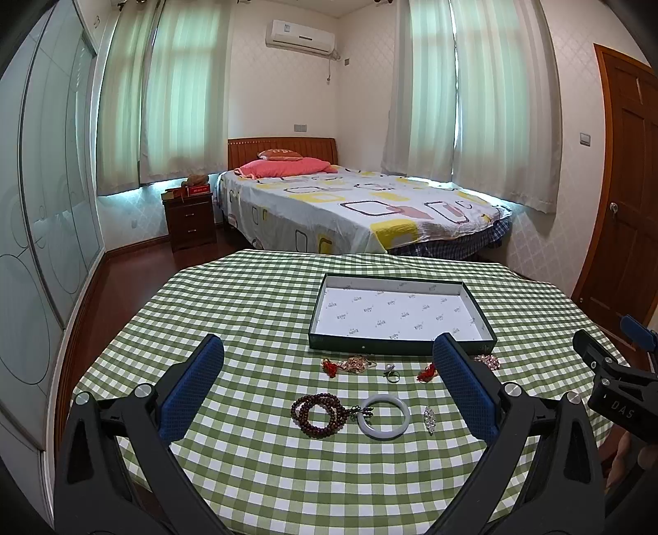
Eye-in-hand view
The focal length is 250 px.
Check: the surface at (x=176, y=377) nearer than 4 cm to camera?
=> no
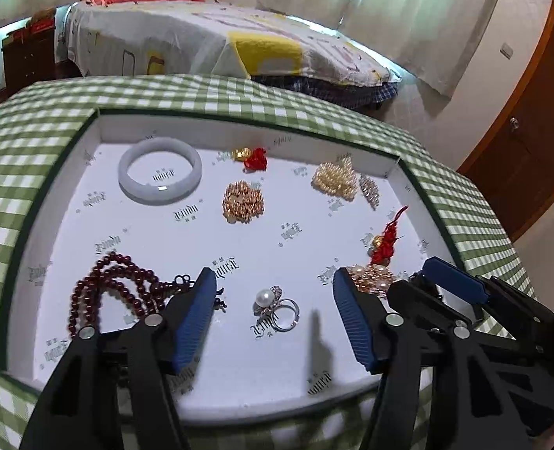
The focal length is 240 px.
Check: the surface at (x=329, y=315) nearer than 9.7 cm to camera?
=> no
